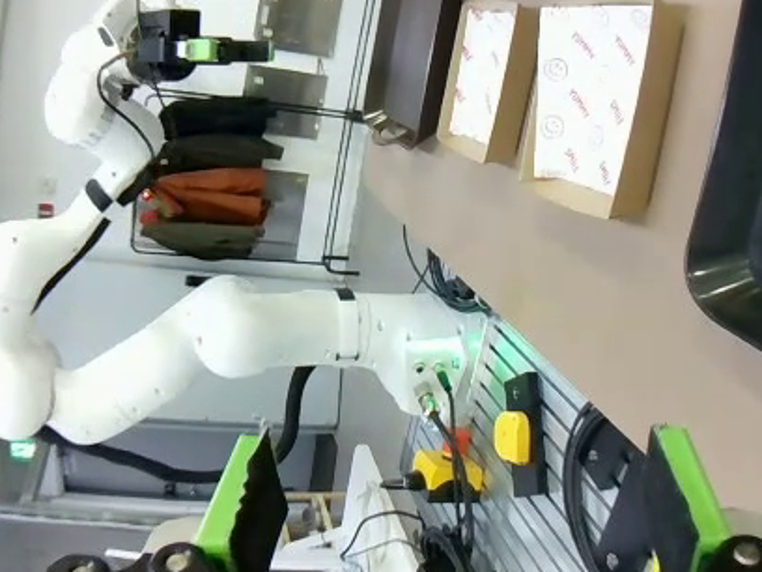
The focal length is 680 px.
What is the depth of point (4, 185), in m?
3.680
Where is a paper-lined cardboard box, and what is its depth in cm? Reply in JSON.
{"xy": [488, 90], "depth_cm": 60.9}
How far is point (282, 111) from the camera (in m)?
4.136
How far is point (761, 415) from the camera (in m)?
0.319
